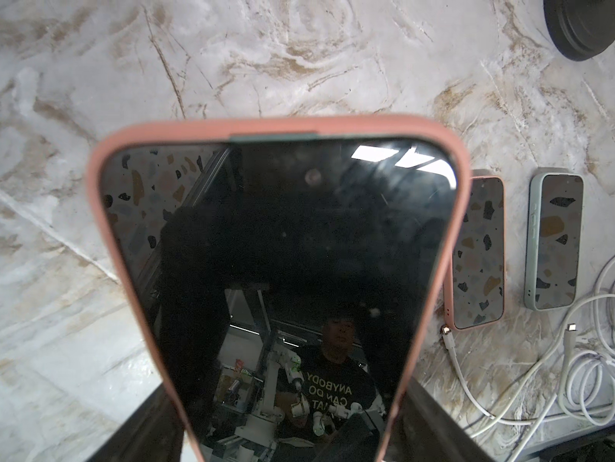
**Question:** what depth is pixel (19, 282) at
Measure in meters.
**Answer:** 0.16 m

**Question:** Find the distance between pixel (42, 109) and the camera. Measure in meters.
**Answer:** 0.16 m

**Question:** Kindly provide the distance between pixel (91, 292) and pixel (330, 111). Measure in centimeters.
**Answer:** 23 cm

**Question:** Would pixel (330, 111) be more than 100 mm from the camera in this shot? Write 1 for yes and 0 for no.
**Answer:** 1

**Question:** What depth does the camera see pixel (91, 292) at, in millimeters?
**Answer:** 176 mm

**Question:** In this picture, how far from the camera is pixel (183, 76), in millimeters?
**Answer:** 193 mm

